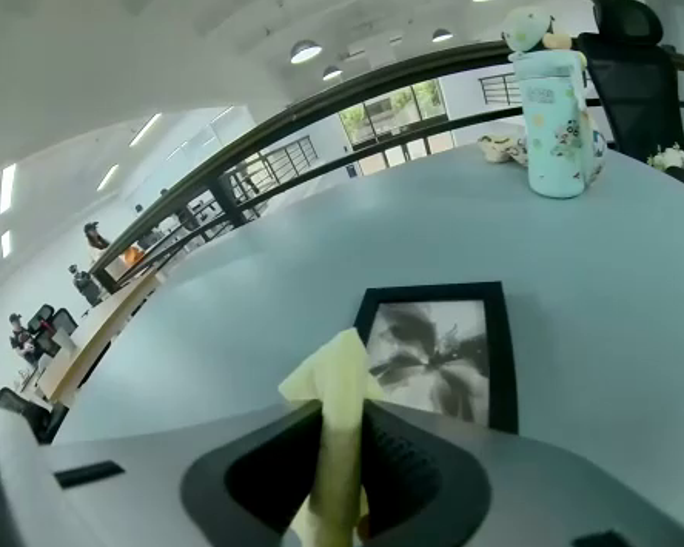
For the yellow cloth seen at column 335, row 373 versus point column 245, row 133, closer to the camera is the yellow cloth seen at column 335, row 373.
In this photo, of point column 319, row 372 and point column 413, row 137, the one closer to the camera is point column 319, row 372.
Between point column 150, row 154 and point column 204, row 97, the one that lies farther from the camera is point column 150, row 154.
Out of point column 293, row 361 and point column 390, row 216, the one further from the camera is point column 390, row 216.
